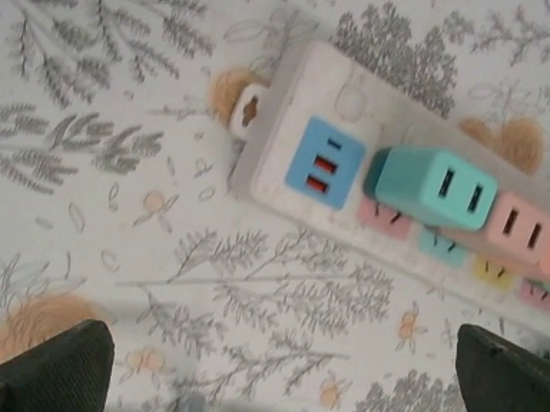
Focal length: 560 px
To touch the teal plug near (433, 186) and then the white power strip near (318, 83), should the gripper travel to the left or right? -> left
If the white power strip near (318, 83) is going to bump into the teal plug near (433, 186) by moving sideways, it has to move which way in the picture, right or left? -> right
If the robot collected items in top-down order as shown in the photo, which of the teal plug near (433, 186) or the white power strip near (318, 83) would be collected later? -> the teal plug
